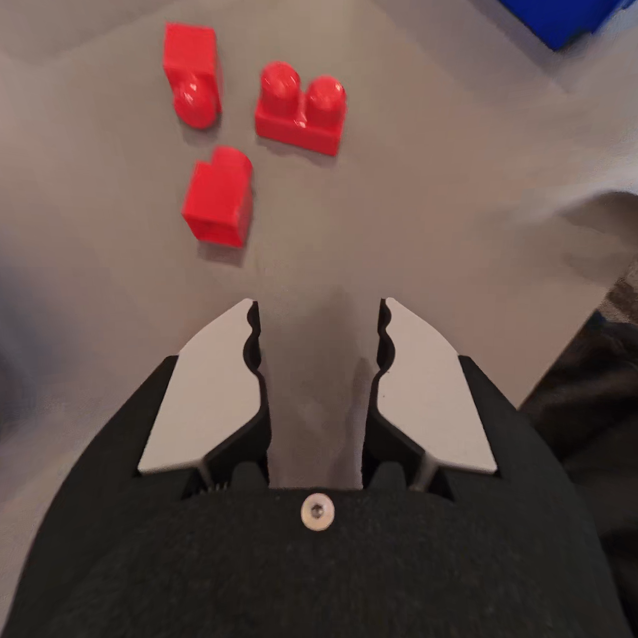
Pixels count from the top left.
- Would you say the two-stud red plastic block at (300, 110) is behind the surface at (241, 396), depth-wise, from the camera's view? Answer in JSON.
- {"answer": true}
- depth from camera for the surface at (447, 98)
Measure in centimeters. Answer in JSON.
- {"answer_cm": 24.7}
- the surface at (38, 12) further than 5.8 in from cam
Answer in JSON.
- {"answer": true}
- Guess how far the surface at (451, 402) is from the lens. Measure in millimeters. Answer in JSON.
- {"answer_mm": 73}
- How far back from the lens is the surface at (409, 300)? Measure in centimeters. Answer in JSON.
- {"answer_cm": 20.1}
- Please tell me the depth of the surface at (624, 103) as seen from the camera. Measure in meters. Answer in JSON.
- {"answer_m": 0.275}
